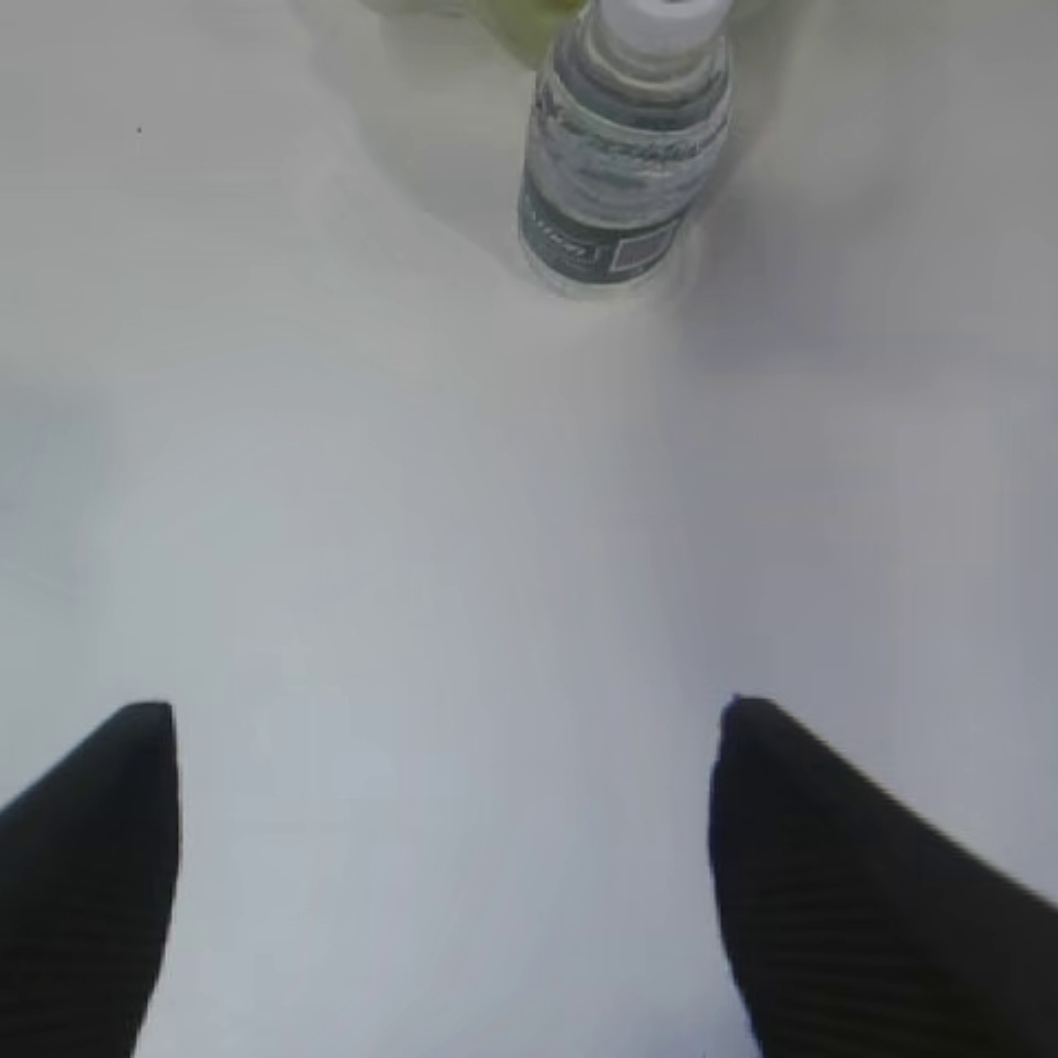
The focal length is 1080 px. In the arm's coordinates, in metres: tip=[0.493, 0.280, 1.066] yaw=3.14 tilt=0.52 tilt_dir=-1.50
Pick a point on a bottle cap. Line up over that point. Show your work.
Bottle cap: pixel (651, 31)
Going straight down, the gripper lands at: (466, 696)
Gap right in the image ≈ 0.046 m
Gap up in the image ≈ 0.165 m
Image right, in the arm's axes = (cos(yaw), sin(yaw)) = (cos(3.14), sin(3.14)) = (-1.000, 0.002)
Image up, in the arm's axes = (-sin(yaw), cos(yaw)) = (-0.002, -1.000)
Move = gap right × image right + gap up × image up = 0.046 × (-1.000, 0.002) + 0.165 × (-0.002, -1.000) = (-0.046, -0.165) m
Goal = tip + move = (0.493, 0.280) + (-0.046, -0.165) = (0.447, 0.115) m
Length of the move = √((-0.046)² + (-0.165)²) = 0.171 m
Already lined up (within 0.02 m)? 0.171 ≥ 0.02, so no
